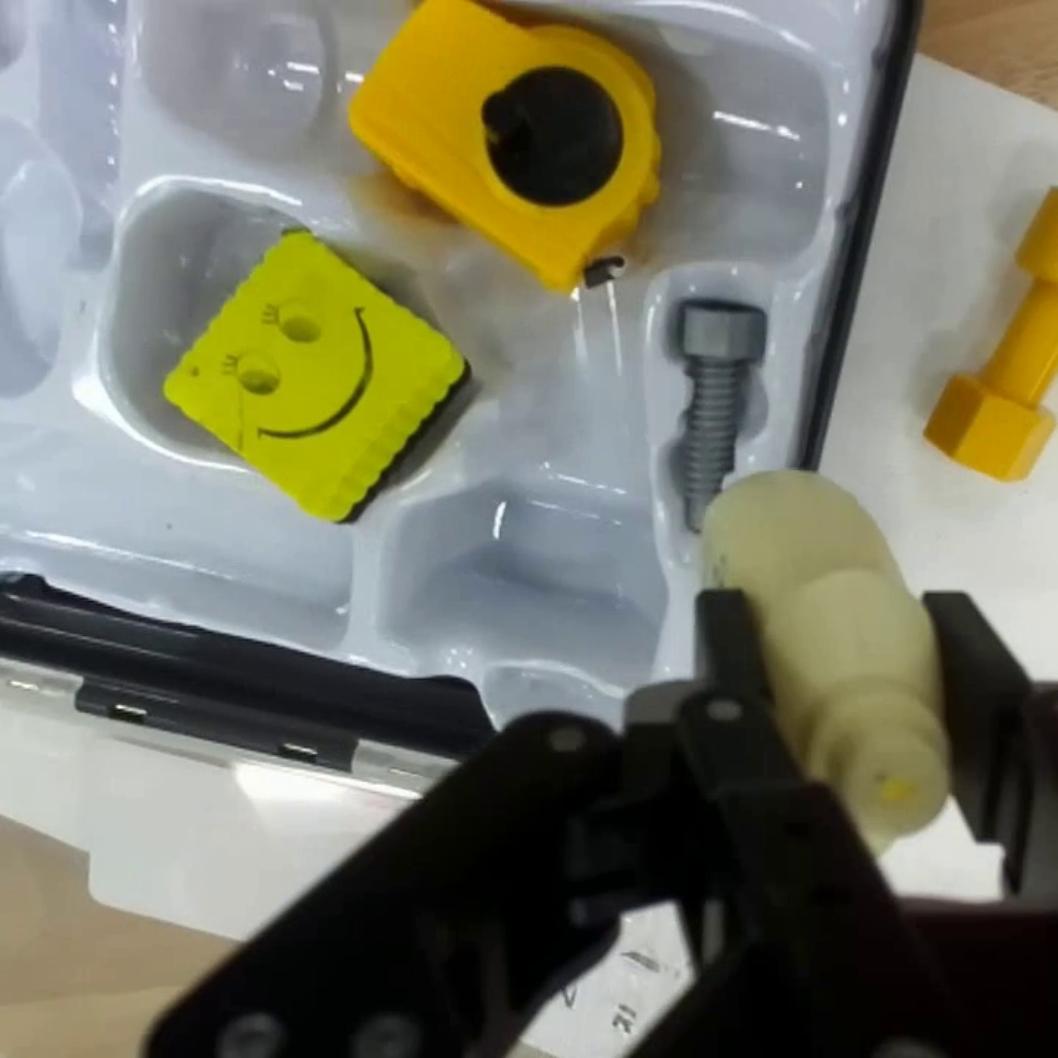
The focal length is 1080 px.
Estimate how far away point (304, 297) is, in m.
0.243
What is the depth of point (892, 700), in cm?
13.9
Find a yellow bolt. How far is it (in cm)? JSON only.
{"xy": [1038, 347], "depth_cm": 26.1}
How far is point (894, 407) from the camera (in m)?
0.287
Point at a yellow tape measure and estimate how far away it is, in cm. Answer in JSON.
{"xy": [456, 118], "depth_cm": 23.6}
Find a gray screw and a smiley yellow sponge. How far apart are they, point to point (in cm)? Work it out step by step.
Gray screw: pixel (716, 397), depth ≈ 24.2 cm
Smiley yellow sponge: pixel (325, 373), depth ≈ 24.2 cm
Gap in the image plane ≈ 8.8 cm
Depth gap = 24.2 - 24.2 = 0.0 cm
Distance = sqrt(gap in the image plane^2 + depth gap^2) = sqrt(8.8^2 + 0.0^2) = 8.8 cm
